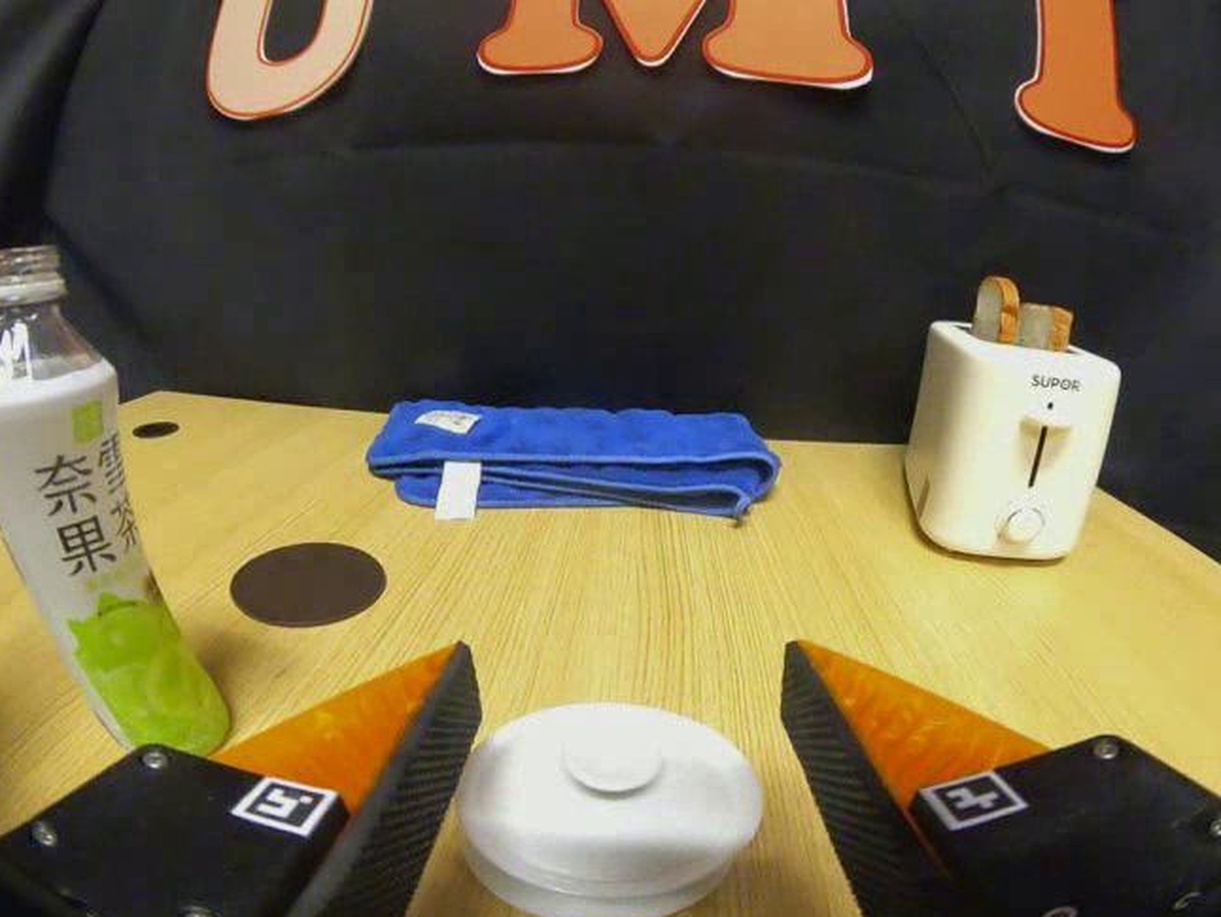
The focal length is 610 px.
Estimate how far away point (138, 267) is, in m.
0.58
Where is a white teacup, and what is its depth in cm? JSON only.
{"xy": [609, 832], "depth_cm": 10.9}
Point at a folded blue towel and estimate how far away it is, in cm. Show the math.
Pixel: (567, 454)
Opposite edges: (365, 455), (779, 471)
Span in the image = sqrt((779 - 365)^2 + (471 - 455)^2) = 414 px
Actual span ≈ 37.2 cm
Depth = focal length * actual span / span in the image = 610 * 37.2 / 414 = 54.8 cm
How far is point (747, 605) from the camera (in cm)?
33.7
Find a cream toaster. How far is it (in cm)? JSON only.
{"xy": [1010, 439], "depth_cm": 35.2}
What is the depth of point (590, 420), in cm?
63.3
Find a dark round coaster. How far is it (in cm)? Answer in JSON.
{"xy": [309, 583], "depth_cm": 32.1}
